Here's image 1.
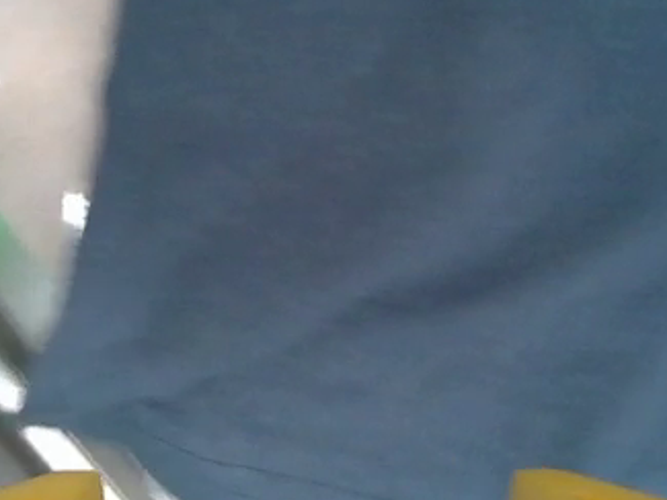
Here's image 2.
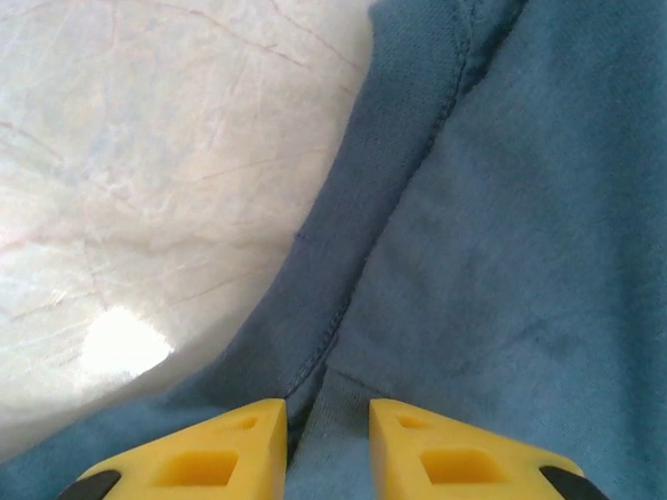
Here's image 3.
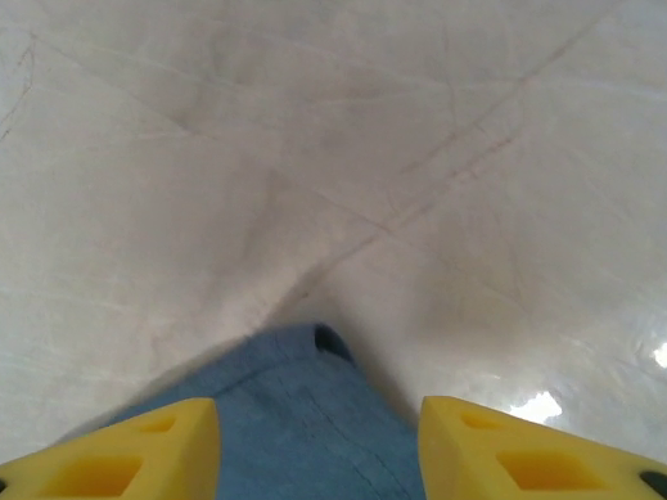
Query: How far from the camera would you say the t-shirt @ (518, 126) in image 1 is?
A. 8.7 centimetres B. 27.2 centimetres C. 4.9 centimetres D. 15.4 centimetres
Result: D.
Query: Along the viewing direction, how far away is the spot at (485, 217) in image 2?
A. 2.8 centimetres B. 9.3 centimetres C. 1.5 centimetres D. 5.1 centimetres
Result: B.
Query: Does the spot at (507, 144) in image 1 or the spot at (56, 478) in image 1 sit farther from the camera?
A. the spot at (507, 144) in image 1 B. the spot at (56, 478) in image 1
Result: A.
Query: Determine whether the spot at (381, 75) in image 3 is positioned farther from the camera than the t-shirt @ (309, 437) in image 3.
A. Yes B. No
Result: B.
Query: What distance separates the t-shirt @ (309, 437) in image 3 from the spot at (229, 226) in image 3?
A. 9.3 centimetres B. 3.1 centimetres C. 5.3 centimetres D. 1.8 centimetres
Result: C.
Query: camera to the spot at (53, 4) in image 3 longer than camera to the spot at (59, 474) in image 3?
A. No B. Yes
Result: B.
